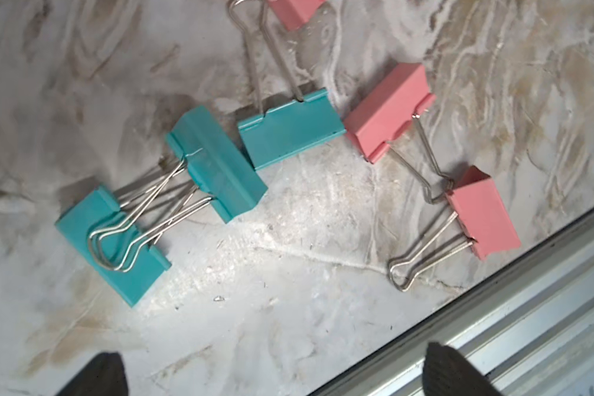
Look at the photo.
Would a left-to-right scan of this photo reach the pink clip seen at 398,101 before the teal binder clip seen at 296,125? no
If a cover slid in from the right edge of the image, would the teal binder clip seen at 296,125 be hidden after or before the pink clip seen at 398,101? after
